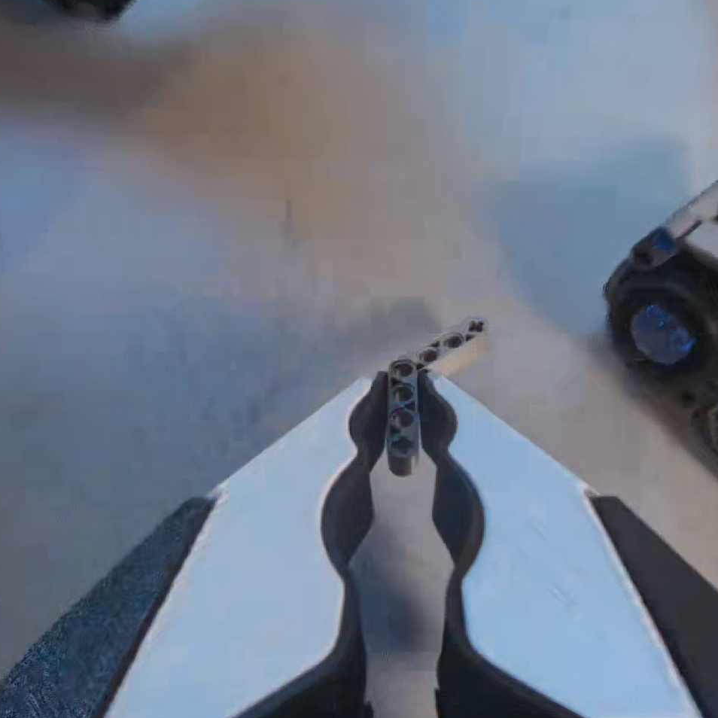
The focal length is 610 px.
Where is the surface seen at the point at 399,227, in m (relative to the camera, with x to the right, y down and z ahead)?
(0.014, -0.040, 0.197)

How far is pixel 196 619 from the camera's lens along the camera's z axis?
0.240 ft

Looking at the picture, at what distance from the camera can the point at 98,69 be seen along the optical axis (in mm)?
235

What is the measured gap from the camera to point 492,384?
6.85 inches

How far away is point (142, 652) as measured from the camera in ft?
0.228

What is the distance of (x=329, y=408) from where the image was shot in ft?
0.389

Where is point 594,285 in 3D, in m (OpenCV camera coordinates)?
(0.072, -0.021, 0.181)

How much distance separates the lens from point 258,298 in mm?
194

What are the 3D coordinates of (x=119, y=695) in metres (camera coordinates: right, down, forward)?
(-0.026, 0.037, 0.064)

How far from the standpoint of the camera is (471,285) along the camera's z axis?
187 millimetres

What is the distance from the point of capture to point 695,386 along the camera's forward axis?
0.149 meters

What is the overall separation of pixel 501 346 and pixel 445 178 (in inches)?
2.36

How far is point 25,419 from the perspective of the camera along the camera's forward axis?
0.189 meters
